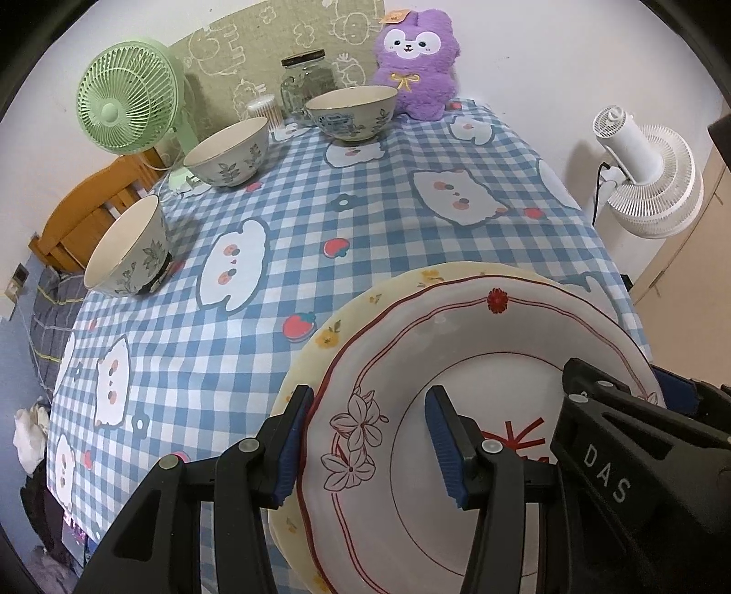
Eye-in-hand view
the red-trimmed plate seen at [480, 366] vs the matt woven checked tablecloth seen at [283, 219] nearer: red-trimmed plate
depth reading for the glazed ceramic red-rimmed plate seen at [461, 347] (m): 0.13
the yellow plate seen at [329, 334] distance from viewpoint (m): 0.14
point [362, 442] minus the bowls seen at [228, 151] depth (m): -0.14
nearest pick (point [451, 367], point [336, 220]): point [451, 367]
